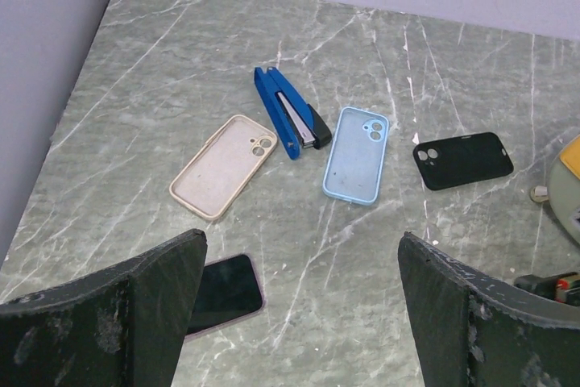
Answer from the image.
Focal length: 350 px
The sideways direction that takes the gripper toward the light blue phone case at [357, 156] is right.
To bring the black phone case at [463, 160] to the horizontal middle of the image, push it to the left.
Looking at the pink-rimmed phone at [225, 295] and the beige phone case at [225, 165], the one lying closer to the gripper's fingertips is the pink-rimmed phone.
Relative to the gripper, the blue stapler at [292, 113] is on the left.
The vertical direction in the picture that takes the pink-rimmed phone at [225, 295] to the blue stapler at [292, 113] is up.
